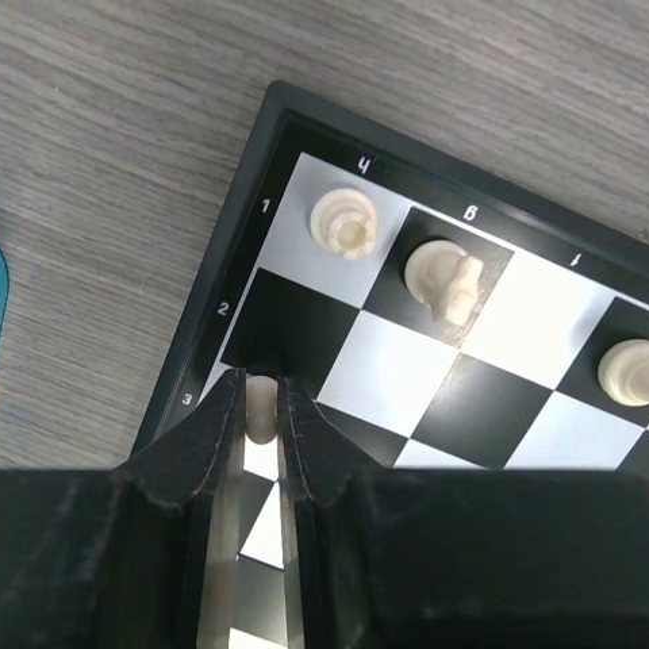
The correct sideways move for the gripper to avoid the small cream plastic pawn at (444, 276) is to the left.
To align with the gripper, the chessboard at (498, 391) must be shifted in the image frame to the left.
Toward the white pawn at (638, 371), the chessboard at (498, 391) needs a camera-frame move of 1.3 inches to the right, 0.3 inches up and 0.6 inches back.
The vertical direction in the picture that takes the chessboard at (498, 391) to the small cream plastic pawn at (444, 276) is up.
